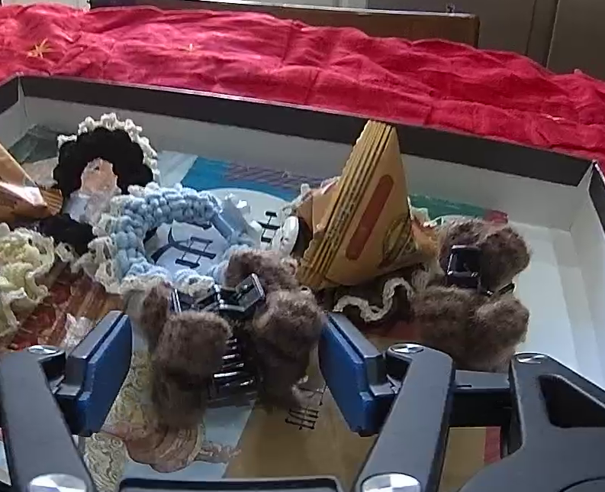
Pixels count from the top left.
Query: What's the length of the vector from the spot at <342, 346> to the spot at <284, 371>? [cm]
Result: 5
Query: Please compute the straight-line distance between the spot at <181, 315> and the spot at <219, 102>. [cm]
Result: 15
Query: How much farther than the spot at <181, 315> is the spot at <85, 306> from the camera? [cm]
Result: 4
